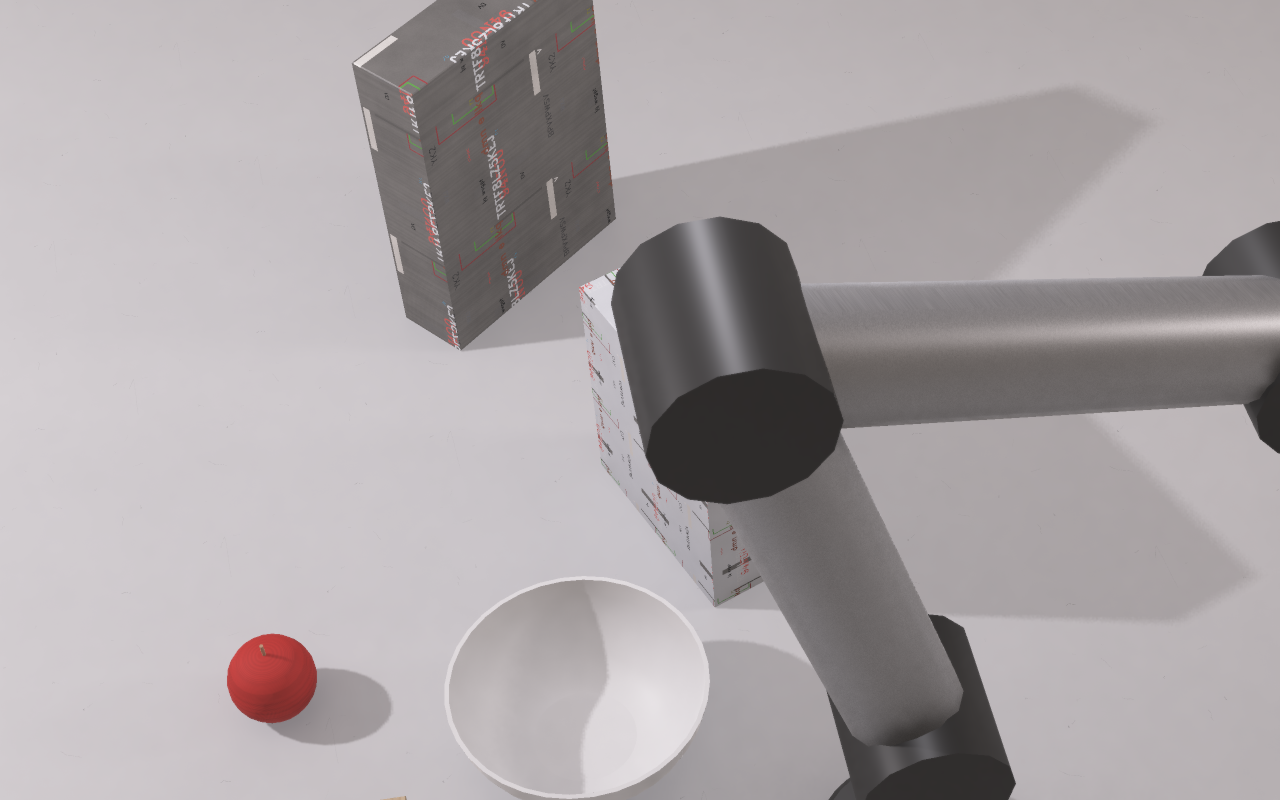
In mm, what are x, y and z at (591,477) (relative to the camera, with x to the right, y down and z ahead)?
(-36, 57, 1622)

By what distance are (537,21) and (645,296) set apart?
2.101ft

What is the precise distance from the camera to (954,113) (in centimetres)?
186.1

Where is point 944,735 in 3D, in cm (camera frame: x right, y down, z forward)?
(16.9, 18.6, 121.6)

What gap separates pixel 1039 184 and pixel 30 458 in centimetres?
83.1

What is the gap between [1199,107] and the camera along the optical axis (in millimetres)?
1845

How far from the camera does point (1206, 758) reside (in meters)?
1.429

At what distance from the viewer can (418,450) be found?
1651 millimetres

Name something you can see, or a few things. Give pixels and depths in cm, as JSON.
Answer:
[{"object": "box", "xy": [486, 153], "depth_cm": 162.1}]

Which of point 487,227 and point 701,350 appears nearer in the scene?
point 701,350

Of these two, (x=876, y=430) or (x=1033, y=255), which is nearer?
(x=876, y=430)

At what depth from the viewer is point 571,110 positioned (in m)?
1.680

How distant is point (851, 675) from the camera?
116.4 cm

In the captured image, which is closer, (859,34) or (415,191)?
(415,191)

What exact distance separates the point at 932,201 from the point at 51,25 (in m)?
0.837

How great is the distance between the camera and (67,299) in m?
1.785

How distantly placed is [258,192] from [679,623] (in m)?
0.623

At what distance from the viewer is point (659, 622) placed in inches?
57.91
